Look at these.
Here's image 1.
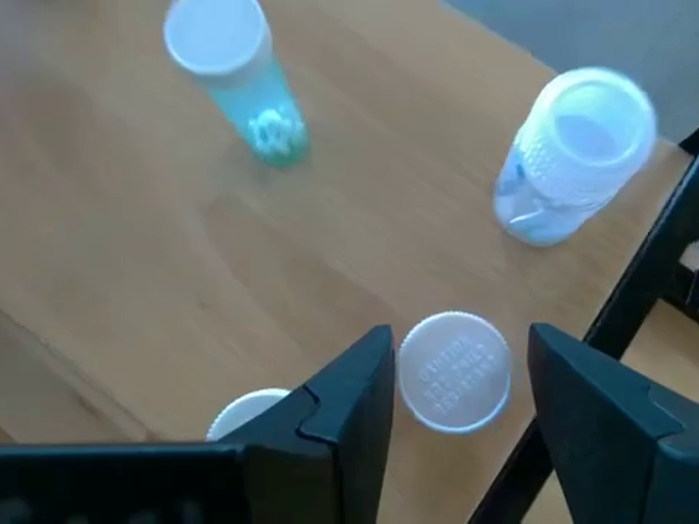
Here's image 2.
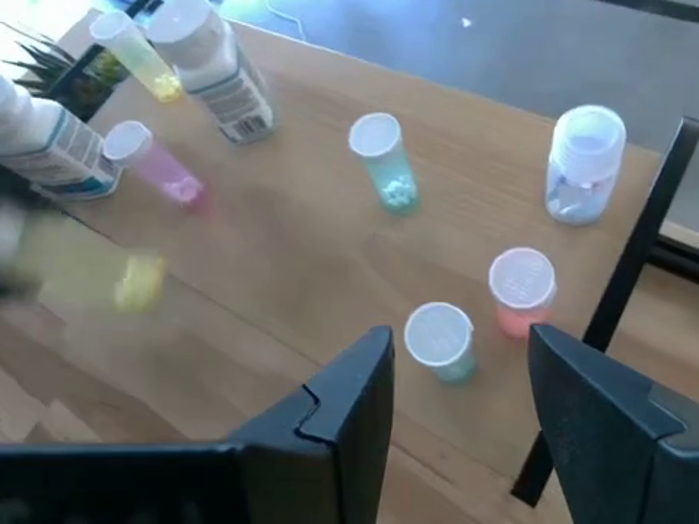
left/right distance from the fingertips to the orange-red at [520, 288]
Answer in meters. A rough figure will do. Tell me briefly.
It comes to 0.03 m to the right.
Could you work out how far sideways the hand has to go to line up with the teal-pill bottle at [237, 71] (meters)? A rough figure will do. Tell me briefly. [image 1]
For the teal-pill bottle at [237, 71]: 0.06 m to the left.
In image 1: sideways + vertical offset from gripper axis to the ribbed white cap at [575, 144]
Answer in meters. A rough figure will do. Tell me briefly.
Approximately 0.03 m to the right and 0.04 m up.
